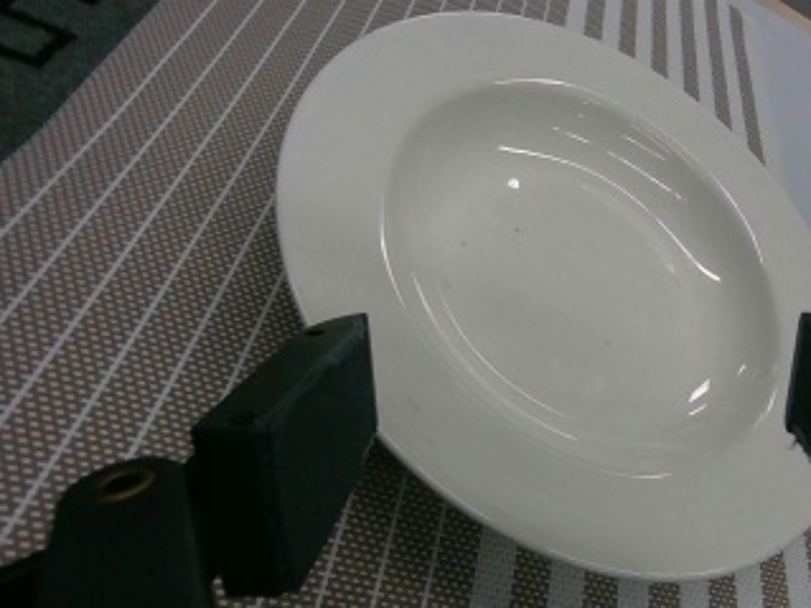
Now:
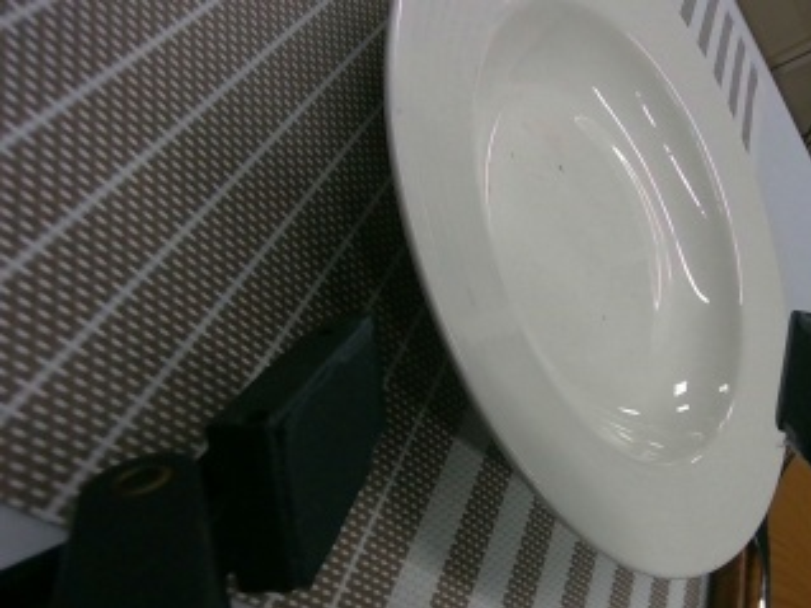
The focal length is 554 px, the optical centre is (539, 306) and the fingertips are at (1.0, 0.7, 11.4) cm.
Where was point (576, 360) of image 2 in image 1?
[585, 396]
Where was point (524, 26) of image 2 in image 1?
[428, 136]
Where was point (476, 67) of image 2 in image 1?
[377, 205]
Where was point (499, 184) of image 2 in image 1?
[456, 272]
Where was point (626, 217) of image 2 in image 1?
[605, 236]
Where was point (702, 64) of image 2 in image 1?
[633, 65]
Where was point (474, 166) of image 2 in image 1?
[396, 295]
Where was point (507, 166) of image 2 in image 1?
[459, 255]
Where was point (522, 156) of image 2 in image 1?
[474, 239]
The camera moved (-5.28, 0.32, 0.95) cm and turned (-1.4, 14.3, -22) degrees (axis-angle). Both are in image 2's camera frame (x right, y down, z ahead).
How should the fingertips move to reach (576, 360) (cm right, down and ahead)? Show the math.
Same point in image 1: (585, 396)
Lens distortion: small
With the camera's turn undone = (585, 396) rotated by (1.4, -14.3, 22) degrees = (414, 368)
Parallax in x = 414 - 576 = -162 px
Pixels from centre = 414 - 539 = -125 px
Depth = (focal length * move right - pixels from centre * move ahead) / parallax = (554 * (-5.28) - (-125) * 0.95) / (-162) = (-2925.12 - (-118.75)) / (-162) = -2806.37 / (-162) = 17.3 cm
Right of the camera = (x - centre x) * depth / focal length = (576 - 539) * 17.3 / 554 = 1.2 cm
Down from the camera = (y - centre y) * depth / focal length = (360 - 306) * 17.3 / 554 = 1.7 cm
From the fingertips = (right, down, depth) - fingertips = (1.2, 1.7, 17.3) - (1.0, 0.7, 11.4) = (0.2, 1.0, 5.9) cm
Is that point where the fingertips would close? no
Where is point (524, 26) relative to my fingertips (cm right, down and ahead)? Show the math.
Same point in image 1: (428, 136)
Lens distortion: small
With the camera's turn undone = (428, 136) rotated by (1.4, -14.3, 22) degrees = (359, 50)
Parallax in x = 359 - 524 = -165 px
Pixels from centre = 359 - 539 = -180 px
Depth = (focal length * move right - pixels from centre * move ahead) / parallax = (554 * (-5.28) - (-180) * 0.95) / (-165) = (-2925.12 - (-171)) / (-165) = -2754.12 / (-165) = 16.7 cm
Right of the camera = (x - centre x) * depth / focal length = (524 - 539) * 16.7 / 554 = -0.5 cm
Down from the camera = (y - centre y) * depth / focal length = (26 - 306) * 16.7 / 554 = -8.4 cm
From the fingertips = (right, down, depth) - fingertips = (-0.5, -8.4, 16.7) - (1.0, 0.7, 11.4) = (-1.5, -9.1, 5.3) cm
Is that point where the fingertips would close? no
